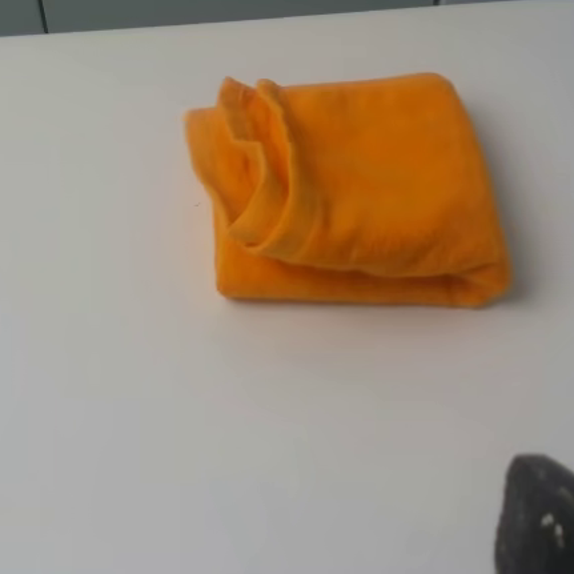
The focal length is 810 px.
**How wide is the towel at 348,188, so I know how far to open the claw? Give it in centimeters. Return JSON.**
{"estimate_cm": 16.9}

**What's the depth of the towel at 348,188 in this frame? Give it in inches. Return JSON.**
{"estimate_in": 18.8}

